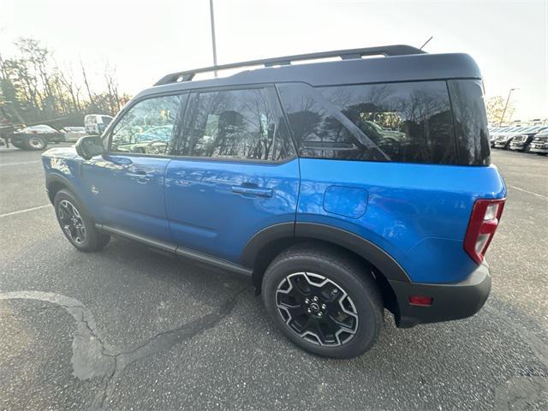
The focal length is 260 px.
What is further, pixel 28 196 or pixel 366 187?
pixel 28 196

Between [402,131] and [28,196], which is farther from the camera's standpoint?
[28,196]

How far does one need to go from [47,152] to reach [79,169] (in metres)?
0.82

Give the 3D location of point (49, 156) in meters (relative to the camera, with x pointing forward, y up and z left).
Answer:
(3.07, 0.59, 2.68)

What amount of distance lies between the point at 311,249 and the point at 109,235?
2.51 m

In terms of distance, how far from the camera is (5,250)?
3277 millimetres

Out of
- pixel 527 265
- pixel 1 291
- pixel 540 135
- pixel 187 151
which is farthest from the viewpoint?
pixel 540 135

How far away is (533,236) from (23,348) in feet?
19.6

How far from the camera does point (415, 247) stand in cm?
138

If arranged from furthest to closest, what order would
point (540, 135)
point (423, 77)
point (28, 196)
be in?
1. point (540, 135)
2. point (28, 196)
3. point (423, 77)

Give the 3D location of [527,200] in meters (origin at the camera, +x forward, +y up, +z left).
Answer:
(5.68, 0.10, -5.58)

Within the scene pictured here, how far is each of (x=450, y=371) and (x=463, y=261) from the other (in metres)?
0.90

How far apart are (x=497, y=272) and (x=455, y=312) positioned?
2.01 meters

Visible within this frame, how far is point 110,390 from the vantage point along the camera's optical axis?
1586 millimetres

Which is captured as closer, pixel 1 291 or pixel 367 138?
pixel 367 138

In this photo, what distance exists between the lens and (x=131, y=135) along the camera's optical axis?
8.20 ft

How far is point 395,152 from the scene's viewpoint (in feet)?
4.55

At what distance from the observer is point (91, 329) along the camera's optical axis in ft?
6.70

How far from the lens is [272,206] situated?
1.67 m

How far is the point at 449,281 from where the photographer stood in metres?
1.42

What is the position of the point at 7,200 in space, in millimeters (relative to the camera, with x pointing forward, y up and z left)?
(5418, 99, 5612)

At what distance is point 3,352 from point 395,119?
302cm

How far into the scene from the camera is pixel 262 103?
5.68 ft
